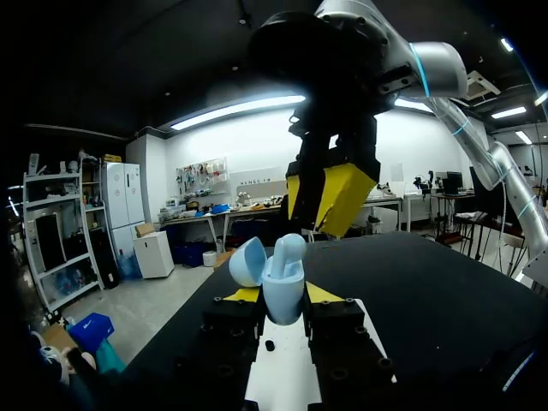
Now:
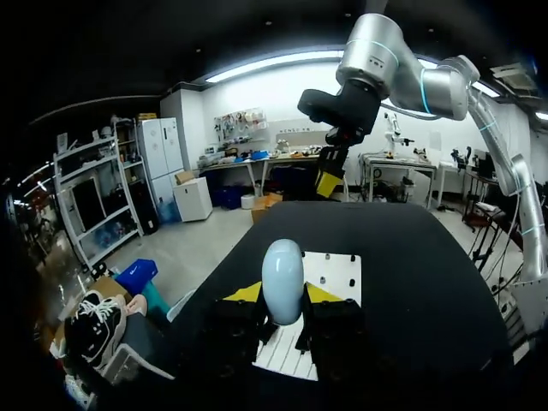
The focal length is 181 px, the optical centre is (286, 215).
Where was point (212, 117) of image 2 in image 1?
[174, 168]
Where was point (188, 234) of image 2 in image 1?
[150, 291]
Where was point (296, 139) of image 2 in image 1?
[257, 191]
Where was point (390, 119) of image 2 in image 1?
hidden
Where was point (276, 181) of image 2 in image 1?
[237, 236]
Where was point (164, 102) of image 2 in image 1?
[130, 147]
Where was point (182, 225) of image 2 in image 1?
[143, 282]
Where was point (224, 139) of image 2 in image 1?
[185, 191]
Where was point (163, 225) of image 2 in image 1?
[124, 280]
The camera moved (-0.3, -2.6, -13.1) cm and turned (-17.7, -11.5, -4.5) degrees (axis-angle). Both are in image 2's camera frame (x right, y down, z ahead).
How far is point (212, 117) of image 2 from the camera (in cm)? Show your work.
Match in image 1: (174, 168)
Lens distortion: too large to triangulate
Estimated depth ≈ 319.1 cm
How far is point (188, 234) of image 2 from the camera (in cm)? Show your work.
Match in image 1: (150, 291)
Lens distortion: too large to triangulate
Estimated depth ≈ 224.8 cm
